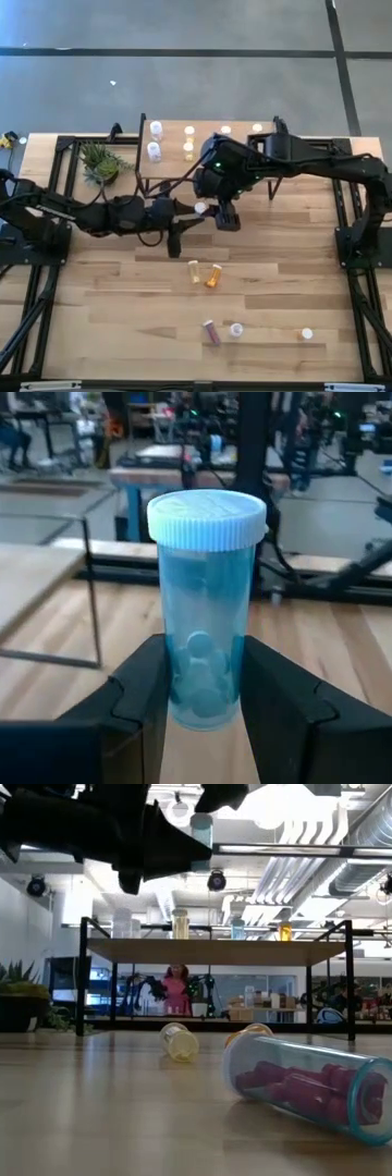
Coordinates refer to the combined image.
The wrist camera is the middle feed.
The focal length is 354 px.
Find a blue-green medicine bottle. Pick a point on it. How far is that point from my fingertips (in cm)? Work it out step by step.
Where the fingertips would meet: pixel (209, 652), depth: about 11.0 cm
Blue-green medicine bottle: pixel (203, 614), depth: about 8.6 cm
Ahead = object depth - fingertip depth = 8.6 - 11.0 = -2.4 cm
Right of the fingertips: about -0.4 cm
Down from the fingertips: about -1.3 cm
Distance = sqrt(ahead^2 + right^2 + down^2) = sqrt((-2.4)^2 + (-0.4)^2 + (-1.3)^2) = 2.8 cm
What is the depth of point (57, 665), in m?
0.414
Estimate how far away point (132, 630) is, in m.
0.479
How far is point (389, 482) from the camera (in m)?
3.783
